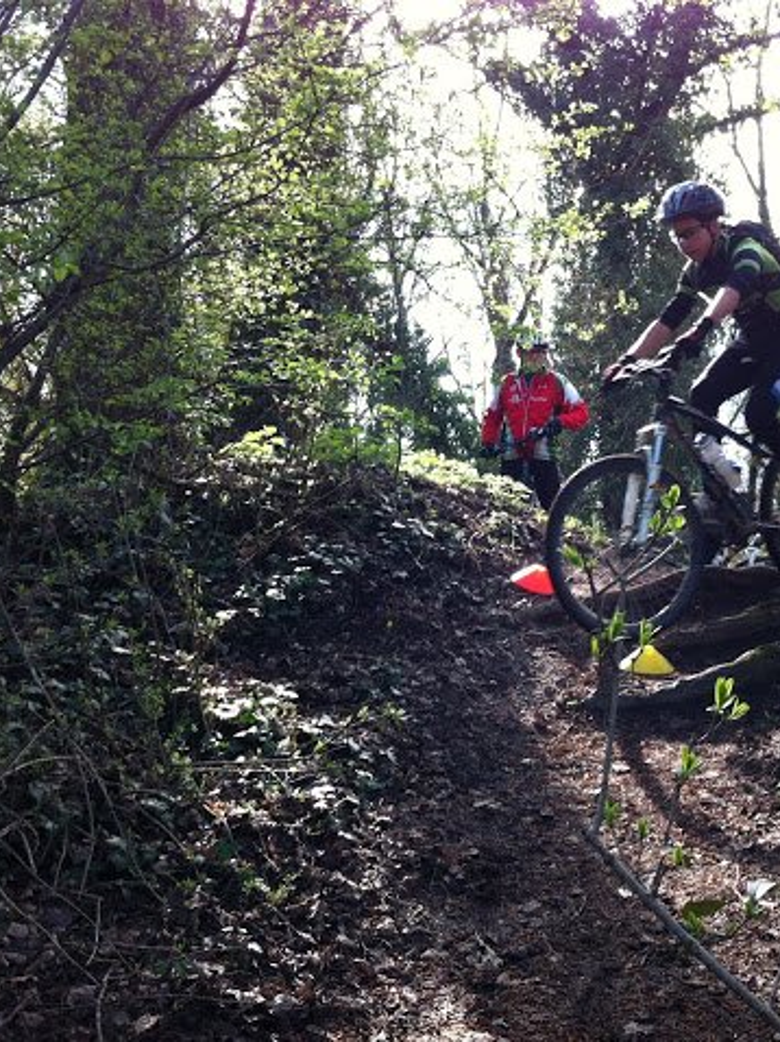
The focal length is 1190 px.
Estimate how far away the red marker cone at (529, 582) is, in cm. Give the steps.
Edges: (509, 580), (551, 580)
True span ≈ 23.8 cm
Span in pixels = 551 − 509 = 42 px
Distance from the camera = focal length × true span / span in pixels = 1190 × 23.8 / 42 = 674.3 cm
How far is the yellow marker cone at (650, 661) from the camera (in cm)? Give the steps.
Edges: (619, 666), (673, 666)
True span ≈ 19.2 cm
Span in pixels = 673 − 619 = 54 px
Distance from the camera = focal length × true span / span in pixels = 1190 × 19.2 / 54 = 423.1 cm
